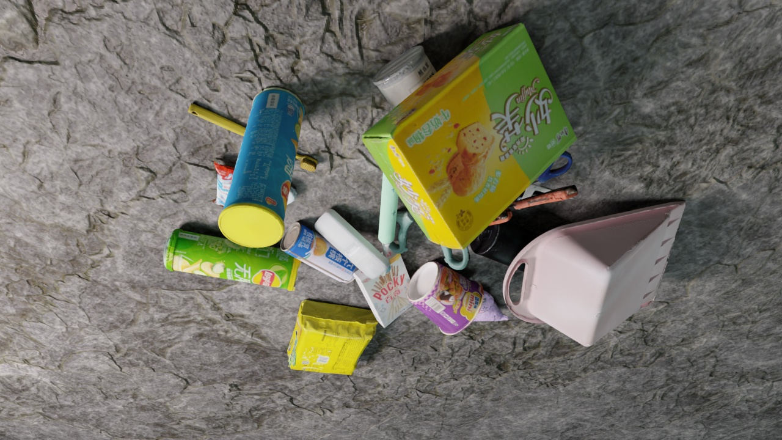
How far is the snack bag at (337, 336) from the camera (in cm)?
116.7
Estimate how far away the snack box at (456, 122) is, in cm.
62.9
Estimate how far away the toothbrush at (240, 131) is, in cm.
77.9
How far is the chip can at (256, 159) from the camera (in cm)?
67.9
